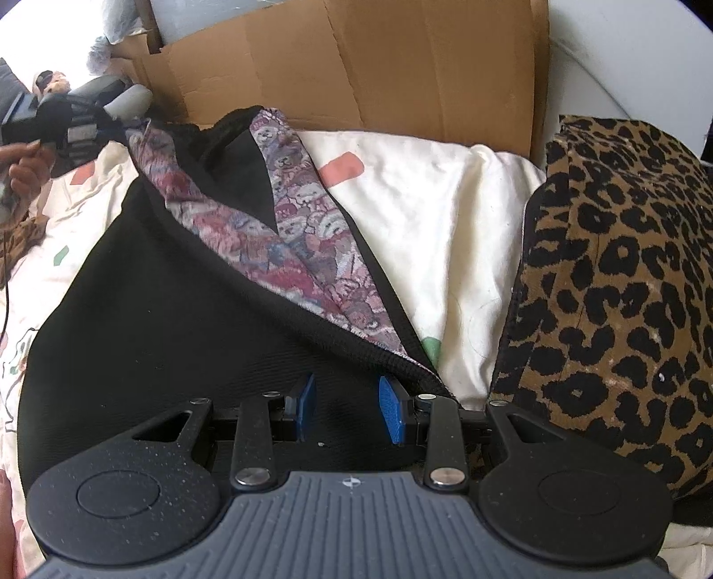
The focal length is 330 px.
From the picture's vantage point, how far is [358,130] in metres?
0.423

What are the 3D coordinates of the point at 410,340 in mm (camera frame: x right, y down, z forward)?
(32, 21, 189)

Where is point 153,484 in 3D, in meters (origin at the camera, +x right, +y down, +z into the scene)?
(-0.038, 0.035, 0.048)

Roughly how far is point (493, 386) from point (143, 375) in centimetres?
23.1

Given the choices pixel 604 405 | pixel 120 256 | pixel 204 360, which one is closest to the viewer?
pixel 604 405

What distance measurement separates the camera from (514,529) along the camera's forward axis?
1.59 inches

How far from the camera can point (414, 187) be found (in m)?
0.296

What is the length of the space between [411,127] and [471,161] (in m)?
0.127

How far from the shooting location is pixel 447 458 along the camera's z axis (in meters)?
0.062

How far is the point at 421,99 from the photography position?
1.072 ft

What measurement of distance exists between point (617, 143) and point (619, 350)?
201 millimetres

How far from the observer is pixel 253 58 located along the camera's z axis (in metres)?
0.413

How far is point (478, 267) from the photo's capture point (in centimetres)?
22.2

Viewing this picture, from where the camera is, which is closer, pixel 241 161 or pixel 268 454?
pixel 268 454

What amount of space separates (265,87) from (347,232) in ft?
1.283

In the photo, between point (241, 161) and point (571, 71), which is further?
point (241, 161)

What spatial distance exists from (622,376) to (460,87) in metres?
0.316

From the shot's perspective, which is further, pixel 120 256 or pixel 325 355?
pixel 120 256

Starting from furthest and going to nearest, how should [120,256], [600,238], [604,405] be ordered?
[120,256] > [600,238] > [604,405]

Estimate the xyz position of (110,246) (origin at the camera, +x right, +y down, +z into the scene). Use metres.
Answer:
(-0.263, -0.063, 0.283)

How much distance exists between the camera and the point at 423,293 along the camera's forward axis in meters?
0.216

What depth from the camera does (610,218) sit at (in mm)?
139

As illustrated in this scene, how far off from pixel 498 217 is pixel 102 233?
0.486 meters
